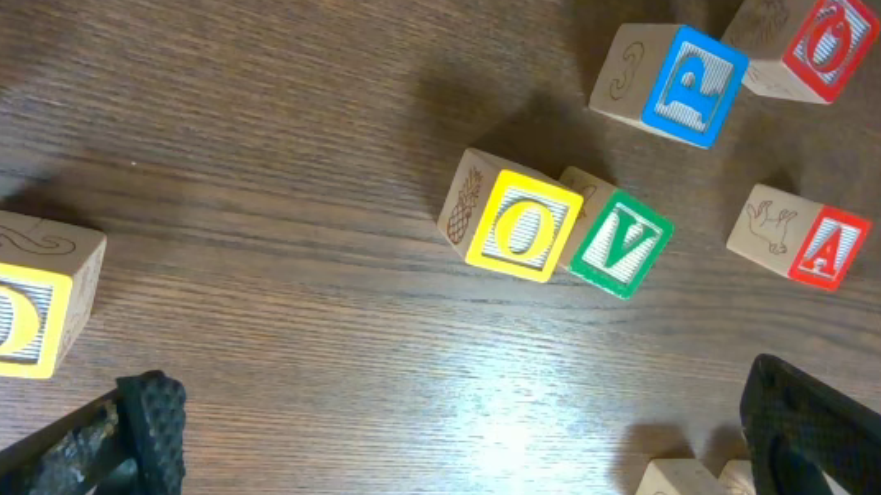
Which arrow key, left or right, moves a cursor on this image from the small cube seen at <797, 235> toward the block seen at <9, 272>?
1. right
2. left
2
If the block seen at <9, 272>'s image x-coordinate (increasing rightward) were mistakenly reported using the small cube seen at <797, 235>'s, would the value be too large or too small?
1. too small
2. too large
2
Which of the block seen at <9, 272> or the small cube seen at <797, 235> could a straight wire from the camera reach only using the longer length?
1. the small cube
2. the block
1
